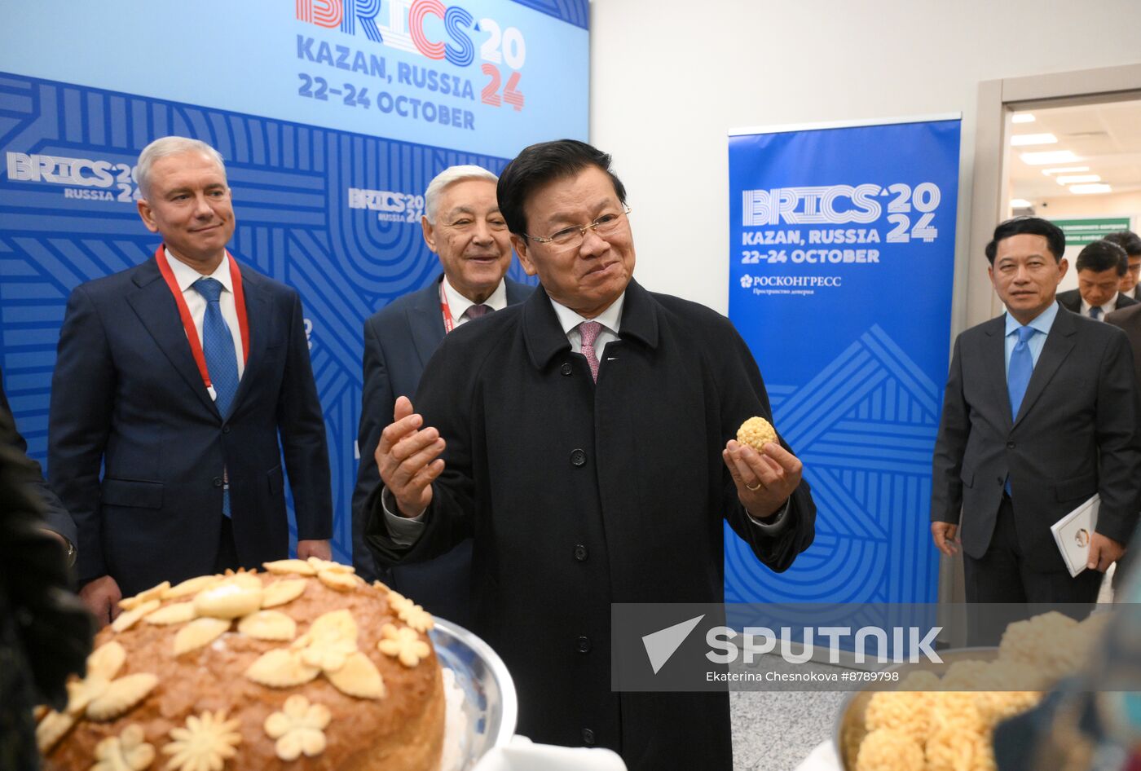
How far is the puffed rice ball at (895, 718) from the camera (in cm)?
62.5
